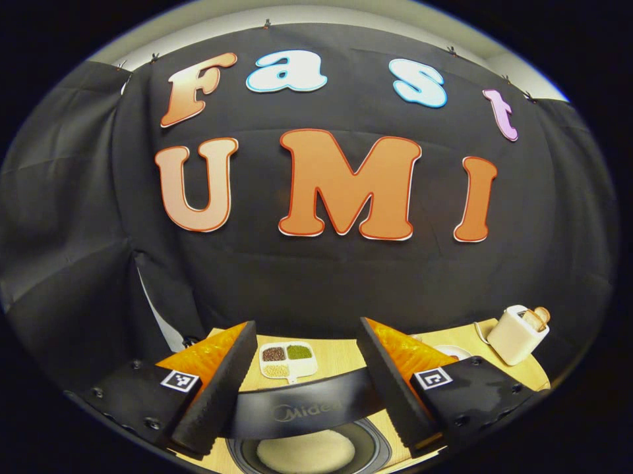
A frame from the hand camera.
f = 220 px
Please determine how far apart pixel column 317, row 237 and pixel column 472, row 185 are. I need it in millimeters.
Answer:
509
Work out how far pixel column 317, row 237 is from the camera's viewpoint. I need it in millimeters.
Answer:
557
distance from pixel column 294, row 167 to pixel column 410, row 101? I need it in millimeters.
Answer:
407
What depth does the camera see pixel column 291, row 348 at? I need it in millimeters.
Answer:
555
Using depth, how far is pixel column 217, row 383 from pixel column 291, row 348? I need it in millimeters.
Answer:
581
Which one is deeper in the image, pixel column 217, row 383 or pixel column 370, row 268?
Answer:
pixel column 370, row 268
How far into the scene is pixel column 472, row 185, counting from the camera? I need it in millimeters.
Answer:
494
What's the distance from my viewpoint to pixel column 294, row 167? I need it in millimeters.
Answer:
496
